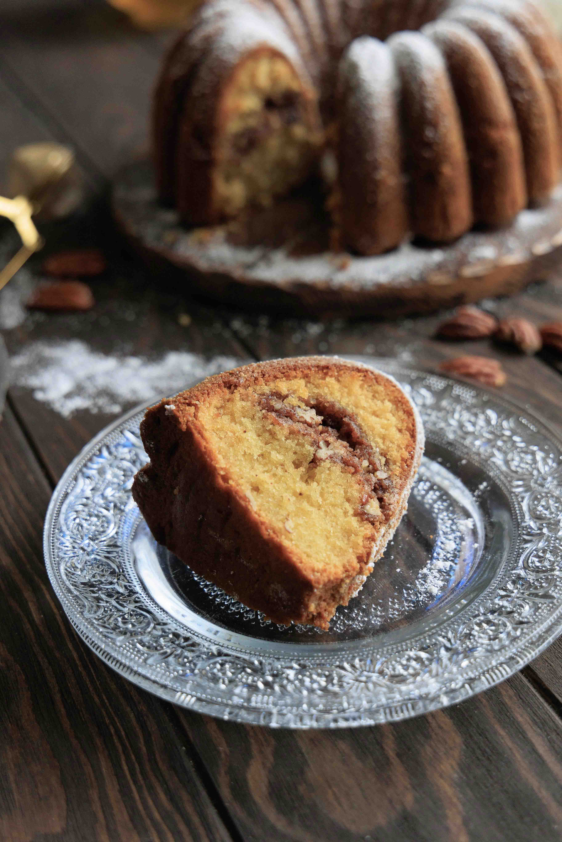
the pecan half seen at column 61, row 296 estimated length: 3 centimetres
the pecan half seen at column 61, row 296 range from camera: 65 centimetres
